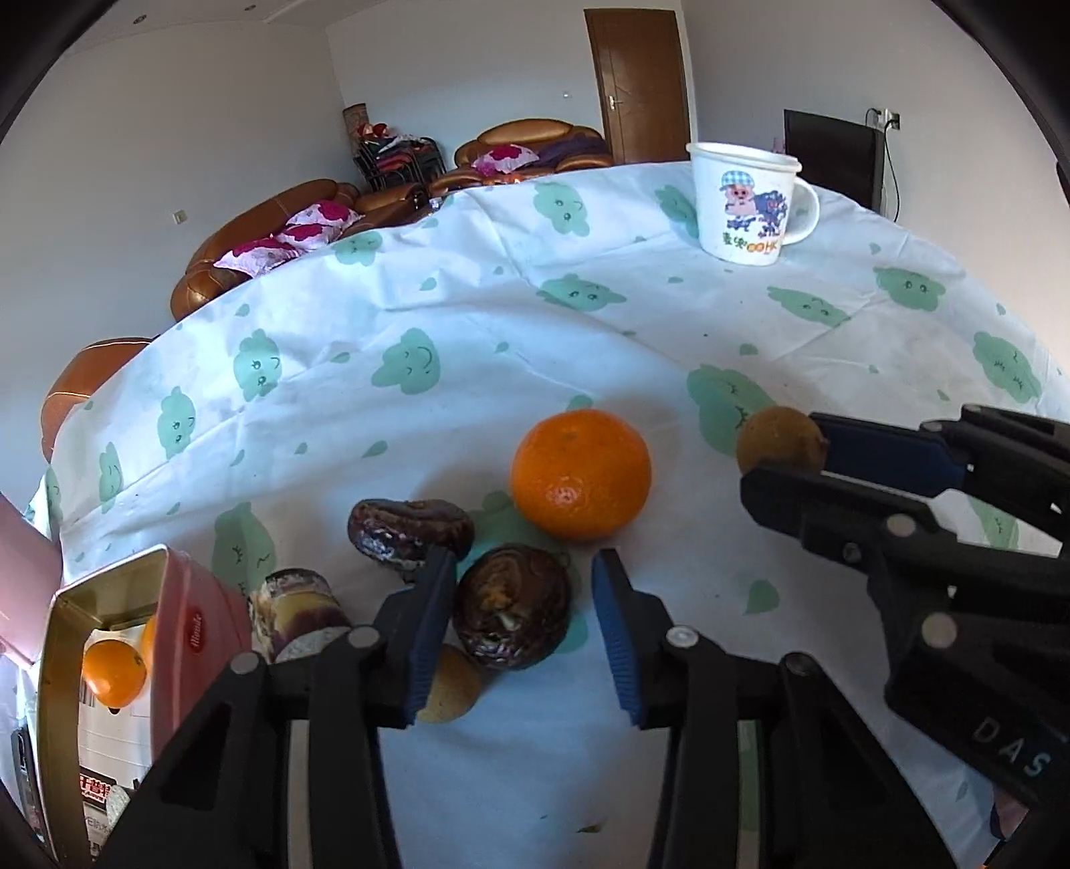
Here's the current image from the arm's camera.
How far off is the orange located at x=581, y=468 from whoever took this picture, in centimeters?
12.6 cm.
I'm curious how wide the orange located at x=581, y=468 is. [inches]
1.8 in.
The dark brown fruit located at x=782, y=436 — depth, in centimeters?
9.5 cm.
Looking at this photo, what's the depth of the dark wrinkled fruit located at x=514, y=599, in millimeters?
108 mm.
